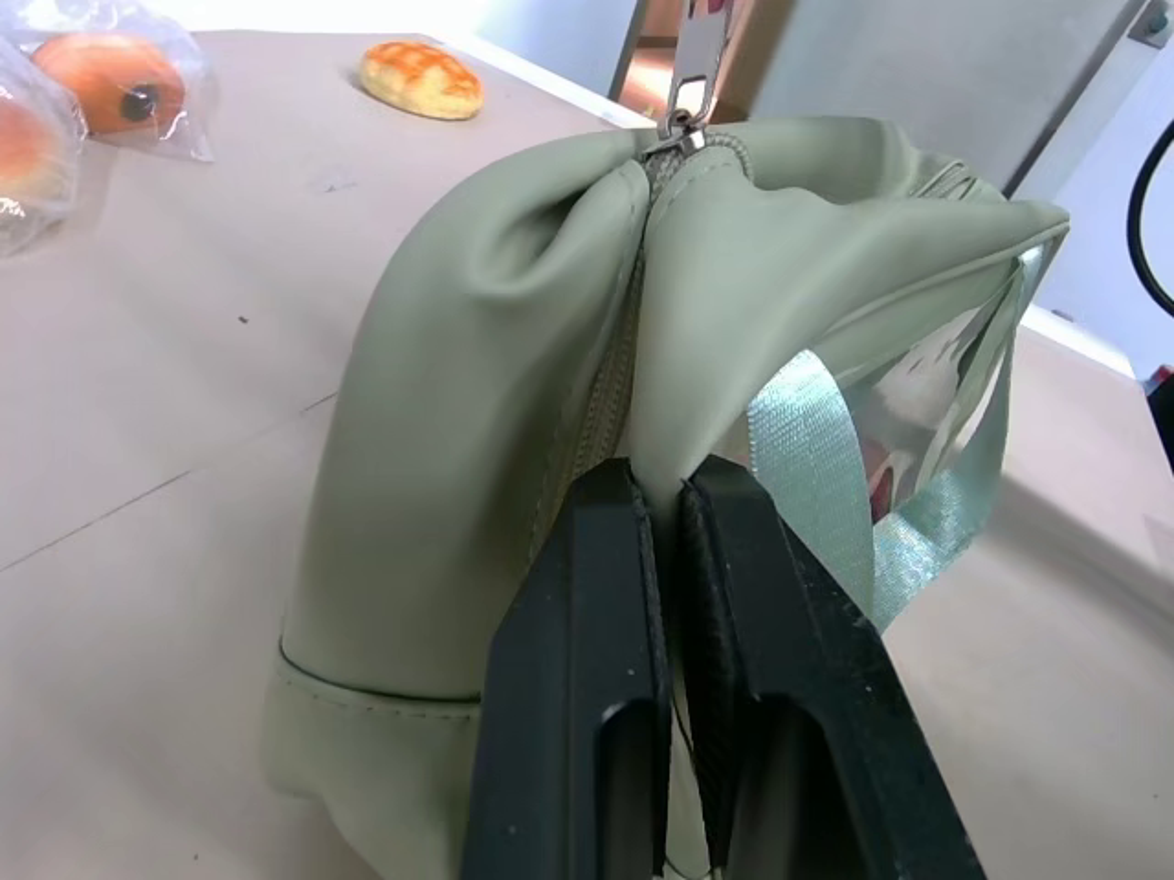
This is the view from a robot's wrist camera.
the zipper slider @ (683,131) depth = 117 millimetres.
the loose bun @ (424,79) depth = 558 millimetres.
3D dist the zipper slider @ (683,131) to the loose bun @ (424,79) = 519 millimetres.
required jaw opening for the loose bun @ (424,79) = 98 millimetres.
